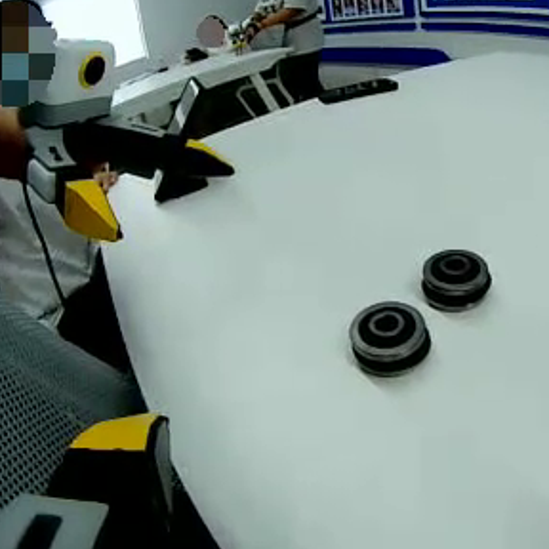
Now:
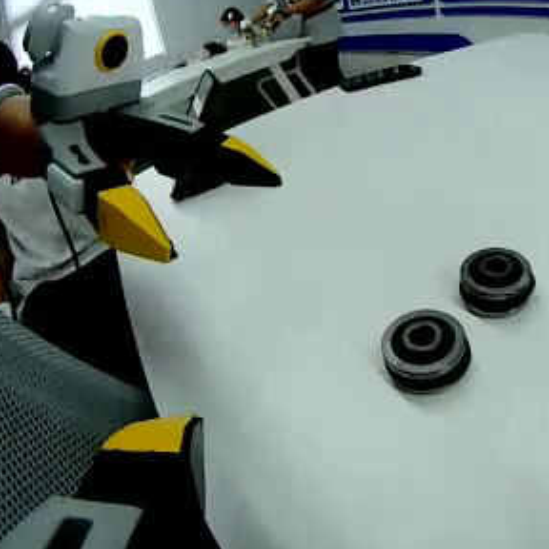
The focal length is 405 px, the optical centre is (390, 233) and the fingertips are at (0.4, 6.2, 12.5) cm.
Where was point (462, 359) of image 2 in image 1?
[422, 345]
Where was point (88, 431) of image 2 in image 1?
[77, 408]
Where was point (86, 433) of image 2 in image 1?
[75, 409]
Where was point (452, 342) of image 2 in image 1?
[413, 330]
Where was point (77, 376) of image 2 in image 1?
[67, 357]
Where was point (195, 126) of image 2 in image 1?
[161, 132]
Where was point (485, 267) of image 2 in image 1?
[444, 266]
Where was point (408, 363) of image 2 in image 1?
[373, 347]
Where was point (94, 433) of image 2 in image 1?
[82, 410]
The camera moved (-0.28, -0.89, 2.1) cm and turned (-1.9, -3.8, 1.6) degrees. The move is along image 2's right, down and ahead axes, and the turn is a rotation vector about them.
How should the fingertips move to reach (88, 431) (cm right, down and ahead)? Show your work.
Same point in image 1: (77, 408)
Lens distortion: too large to triangulate
Estimated depth ≈ 14.6 cm
Right of the camera ≈ -15.5 cm
Down from the camera ≈ 10.2 cm
Offset = (right, down, depth) − fingertips = (-15.5, 10.2, 14.6) − (0.4, 6.2, 12.5) = (-15.9, 4.0, 2.1) cm
Between the fingers? no
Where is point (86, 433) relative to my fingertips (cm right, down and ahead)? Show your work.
Same point in image 1: (75, 409)
Lens distortion: too large to triangulate
Estimated depth ≈ 14.3 cm
Right of the camera ≈ -15.4 cm
Down from the camera ≈ 10.1 cm
Offset = (right, down, depth) − fingertips = (-15.4, 10.1, 14.3) − (0.4, 6.2, 12.5) = (-15.8, 3.9, 1.8) cm
Between the fingers? no
